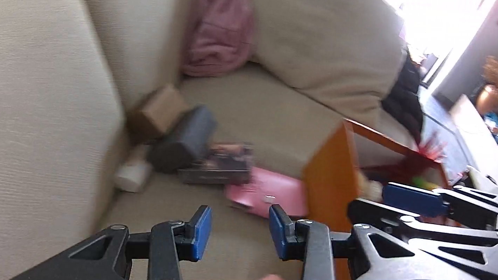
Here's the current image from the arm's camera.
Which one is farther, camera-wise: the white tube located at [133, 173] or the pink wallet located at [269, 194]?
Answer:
the pink wallet
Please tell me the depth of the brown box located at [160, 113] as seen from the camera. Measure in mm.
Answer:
292mm
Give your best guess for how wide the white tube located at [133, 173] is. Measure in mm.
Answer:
34mm
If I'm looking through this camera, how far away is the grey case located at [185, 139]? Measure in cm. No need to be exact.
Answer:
27cm
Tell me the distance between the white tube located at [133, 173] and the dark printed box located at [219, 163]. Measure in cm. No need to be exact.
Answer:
10cm
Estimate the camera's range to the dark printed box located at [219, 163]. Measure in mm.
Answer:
302mm
